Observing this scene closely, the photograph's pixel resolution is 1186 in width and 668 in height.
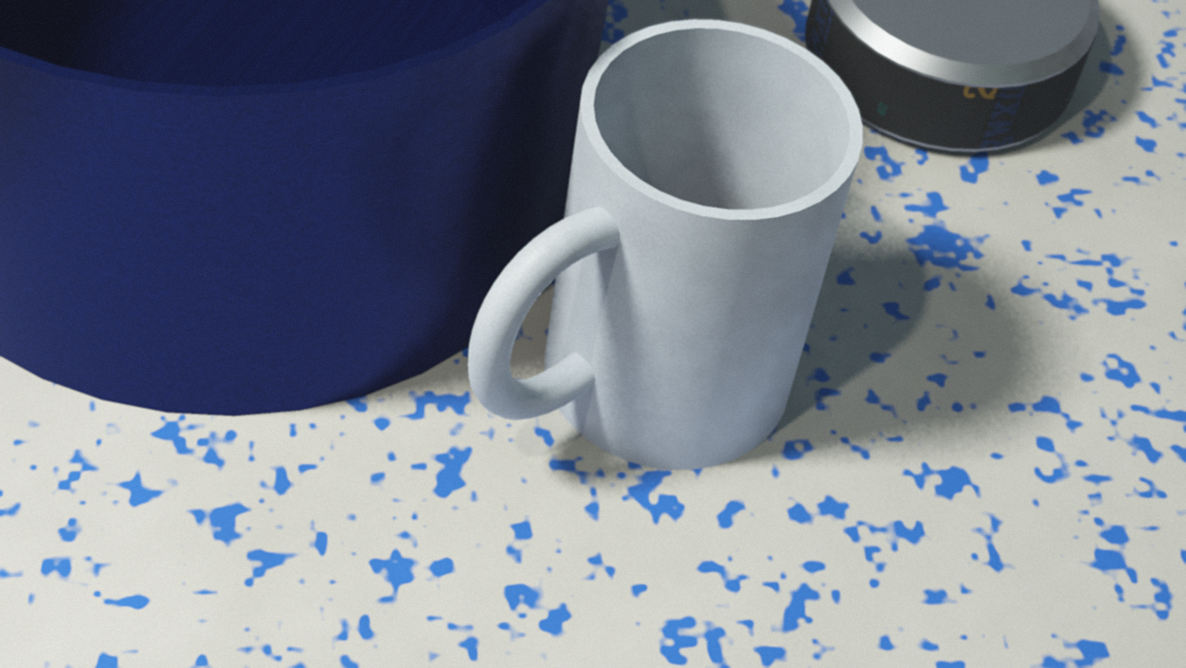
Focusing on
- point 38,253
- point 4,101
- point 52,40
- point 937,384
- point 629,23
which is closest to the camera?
point 4,101

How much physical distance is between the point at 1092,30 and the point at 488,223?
20.9 centimetres

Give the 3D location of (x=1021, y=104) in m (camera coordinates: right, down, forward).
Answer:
(0.125, -0.067, 0.595)

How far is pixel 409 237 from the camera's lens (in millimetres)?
487

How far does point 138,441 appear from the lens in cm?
51.1

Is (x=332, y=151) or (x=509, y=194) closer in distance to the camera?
(x=332, y=151)

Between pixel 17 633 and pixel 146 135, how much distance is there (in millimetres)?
123

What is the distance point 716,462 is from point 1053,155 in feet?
0.541

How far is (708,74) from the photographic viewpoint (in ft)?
1.652

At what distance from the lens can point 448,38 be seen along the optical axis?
0.613 m

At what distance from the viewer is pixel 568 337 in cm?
51.1

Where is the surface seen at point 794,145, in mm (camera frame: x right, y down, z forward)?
(50, -47, 507)

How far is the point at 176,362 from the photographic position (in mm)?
501

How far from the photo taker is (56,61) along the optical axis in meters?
0.589

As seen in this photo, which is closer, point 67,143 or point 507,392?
point 67,143

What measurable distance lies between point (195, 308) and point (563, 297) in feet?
0.296

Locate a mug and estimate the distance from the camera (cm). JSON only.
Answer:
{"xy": [671, 274], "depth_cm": 46.8}

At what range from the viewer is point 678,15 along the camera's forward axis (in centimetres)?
63.7
